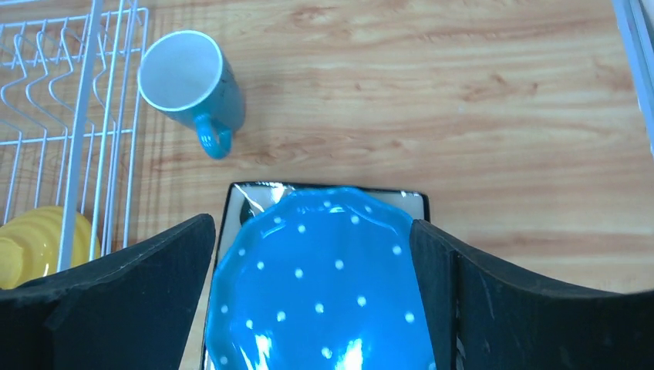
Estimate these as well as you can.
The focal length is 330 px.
Width of the blue-grey mug greater than 10 centimeters? True or false? False.
hey which is further back, the blue-grey mug or the rack at pixel (71, 57) rack
Who's farther from the camera here, the blue-dotted plate or the yellow bowl? yellow bowl
